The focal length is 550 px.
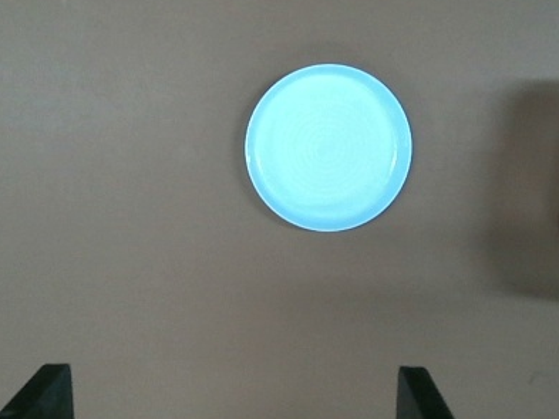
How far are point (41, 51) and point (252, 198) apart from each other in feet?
0.940

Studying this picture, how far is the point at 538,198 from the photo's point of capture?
2.138 feet

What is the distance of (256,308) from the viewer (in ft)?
2.115

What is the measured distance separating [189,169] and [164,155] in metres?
0.033

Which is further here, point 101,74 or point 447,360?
point 447,360

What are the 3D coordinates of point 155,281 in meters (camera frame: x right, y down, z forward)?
(-0.142, 0.083, 0.634)

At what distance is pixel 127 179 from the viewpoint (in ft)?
2.037

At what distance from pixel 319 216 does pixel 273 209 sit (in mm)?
54

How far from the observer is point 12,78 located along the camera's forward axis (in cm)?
60.2

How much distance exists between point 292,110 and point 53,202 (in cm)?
29.0

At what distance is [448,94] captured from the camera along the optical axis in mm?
634

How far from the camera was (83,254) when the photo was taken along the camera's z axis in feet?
2.054

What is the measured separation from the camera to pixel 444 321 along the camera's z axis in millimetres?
660

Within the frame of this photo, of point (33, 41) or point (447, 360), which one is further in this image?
point (447, 360)

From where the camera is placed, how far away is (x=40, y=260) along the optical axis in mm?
624

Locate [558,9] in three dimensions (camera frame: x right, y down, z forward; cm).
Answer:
(32.2, -23.2, 63.1)

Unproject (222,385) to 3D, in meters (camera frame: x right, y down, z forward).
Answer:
(-0.067, 0.206, 0.651)

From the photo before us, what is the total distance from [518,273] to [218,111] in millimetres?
401

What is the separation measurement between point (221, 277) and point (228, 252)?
3.1 cm

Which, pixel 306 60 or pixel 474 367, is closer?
pixel 306 60

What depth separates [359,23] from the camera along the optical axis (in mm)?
620
